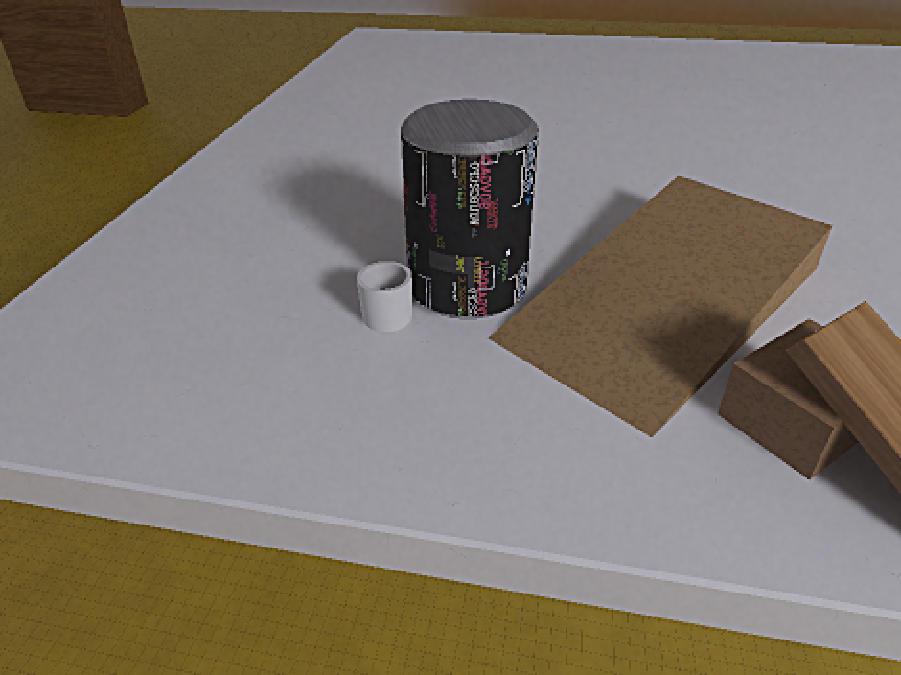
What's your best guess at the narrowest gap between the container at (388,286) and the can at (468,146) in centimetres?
0.4
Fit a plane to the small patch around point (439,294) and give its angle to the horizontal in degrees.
90
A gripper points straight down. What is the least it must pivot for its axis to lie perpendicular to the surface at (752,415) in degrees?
90
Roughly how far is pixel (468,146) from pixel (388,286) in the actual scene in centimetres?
10.8
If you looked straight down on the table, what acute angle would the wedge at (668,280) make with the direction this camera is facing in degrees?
45
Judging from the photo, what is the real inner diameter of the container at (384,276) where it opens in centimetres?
2.6
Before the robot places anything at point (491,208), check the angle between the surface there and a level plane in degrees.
90
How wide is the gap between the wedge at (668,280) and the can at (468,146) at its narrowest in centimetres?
0.6
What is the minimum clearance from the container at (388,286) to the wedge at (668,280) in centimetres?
4.7
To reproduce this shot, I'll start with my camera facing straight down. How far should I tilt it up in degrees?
51
